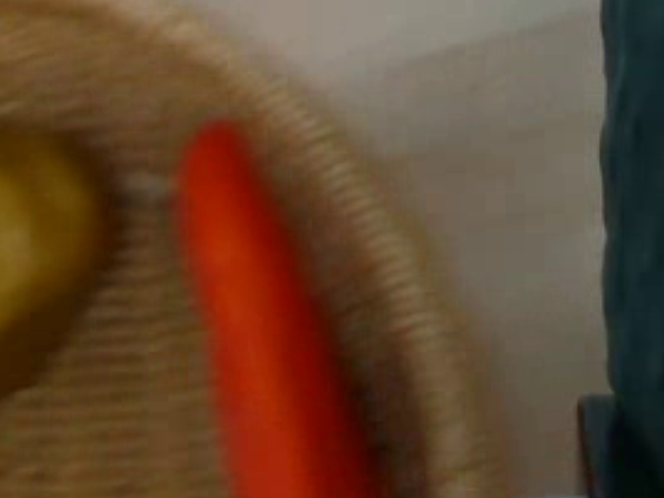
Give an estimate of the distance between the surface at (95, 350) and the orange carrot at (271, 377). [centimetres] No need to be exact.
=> 8
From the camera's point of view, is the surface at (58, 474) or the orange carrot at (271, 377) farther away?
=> surface at (58, 474)
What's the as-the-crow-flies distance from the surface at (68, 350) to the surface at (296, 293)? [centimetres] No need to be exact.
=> 8
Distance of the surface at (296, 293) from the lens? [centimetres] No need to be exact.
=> 36
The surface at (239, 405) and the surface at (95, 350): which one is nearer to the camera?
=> surface at (239, 405)
